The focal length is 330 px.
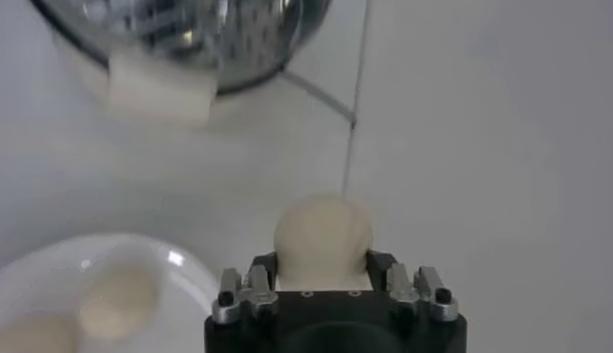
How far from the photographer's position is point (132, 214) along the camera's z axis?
16.76 inches

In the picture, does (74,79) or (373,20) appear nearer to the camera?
(74,79)

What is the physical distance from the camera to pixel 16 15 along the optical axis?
1.317ft

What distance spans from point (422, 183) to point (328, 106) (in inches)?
9.83

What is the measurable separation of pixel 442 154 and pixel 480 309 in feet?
1.104

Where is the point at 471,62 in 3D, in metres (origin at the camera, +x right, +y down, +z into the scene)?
(0.394, -0.271, 0.788)

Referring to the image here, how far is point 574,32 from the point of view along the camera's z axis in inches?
40.39

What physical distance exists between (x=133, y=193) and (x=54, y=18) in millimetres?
217

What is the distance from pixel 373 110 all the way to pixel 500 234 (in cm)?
42.4

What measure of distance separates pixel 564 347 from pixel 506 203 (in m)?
0.405

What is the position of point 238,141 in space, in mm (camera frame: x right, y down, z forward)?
(-103, -52, 505)

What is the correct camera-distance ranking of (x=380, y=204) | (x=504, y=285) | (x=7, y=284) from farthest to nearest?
(x=504, y=285)
(x=380, y=204)
(x=7, y=284)

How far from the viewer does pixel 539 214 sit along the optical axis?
32.71 inches

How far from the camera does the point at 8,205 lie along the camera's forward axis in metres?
0.370

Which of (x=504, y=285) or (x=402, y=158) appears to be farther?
(x=504, y=285)

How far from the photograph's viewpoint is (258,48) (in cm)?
30.7

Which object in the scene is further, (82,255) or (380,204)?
(380,204)

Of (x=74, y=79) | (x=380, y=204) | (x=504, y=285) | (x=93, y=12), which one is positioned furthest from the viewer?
(x=504, y=285)

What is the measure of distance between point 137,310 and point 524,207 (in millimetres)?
855

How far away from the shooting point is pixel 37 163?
38.8cm

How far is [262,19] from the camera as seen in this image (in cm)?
29.7

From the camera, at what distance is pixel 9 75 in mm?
389

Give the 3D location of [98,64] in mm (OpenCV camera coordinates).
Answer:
(-183, -98, 291)
